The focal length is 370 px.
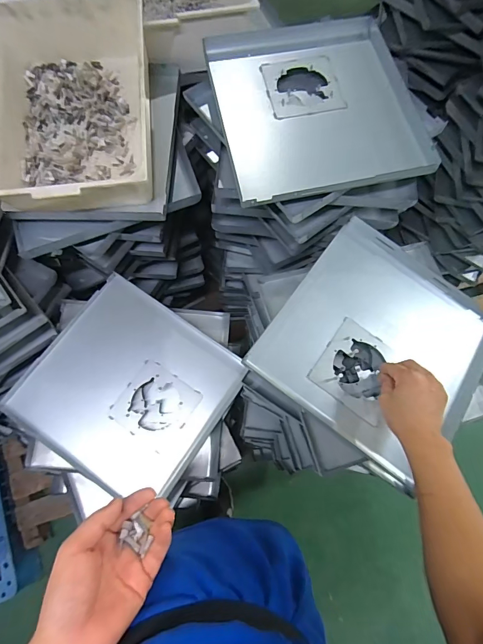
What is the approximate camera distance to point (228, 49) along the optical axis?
2.182 ft

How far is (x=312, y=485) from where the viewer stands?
125.9 cm

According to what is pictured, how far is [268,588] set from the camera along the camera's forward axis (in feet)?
1.311

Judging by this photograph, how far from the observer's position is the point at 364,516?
1.262 metres

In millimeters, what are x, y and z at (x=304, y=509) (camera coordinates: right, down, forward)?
(207, 620, 1235)

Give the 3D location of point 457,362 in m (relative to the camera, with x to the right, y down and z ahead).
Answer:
(0.374, 0.071, 0.645)

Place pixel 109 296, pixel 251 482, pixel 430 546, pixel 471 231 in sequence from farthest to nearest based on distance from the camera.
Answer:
pixel 251 482 → pixel 471 231 → pixel 109 296 → pixel 430 546

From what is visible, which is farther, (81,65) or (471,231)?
(471,231)

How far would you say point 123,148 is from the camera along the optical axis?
0.677 metres

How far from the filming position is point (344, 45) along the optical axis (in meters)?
0.685

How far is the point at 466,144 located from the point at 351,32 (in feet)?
1.435

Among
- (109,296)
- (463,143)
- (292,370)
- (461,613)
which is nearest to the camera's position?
(461,613)

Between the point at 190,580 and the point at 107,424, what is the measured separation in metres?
0.377

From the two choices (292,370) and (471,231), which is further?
(471,231)

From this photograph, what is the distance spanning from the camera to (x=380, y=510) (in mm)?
1265

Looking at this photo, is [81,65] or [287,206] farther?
[81,65]

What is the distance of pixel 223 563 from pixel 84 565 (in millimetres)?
159

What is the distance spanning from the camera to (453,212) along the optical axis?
1.040 meters

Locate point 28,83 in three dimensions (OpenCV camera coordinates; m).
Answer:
(-0.395, -0.444, 0.693)

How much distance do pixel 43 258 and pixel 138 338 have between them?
30.8cm

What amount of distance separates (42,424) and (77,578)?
0.439 m

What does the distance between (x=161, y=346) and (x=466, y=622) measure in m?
0.579

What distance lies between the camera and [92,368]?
722 millimetres
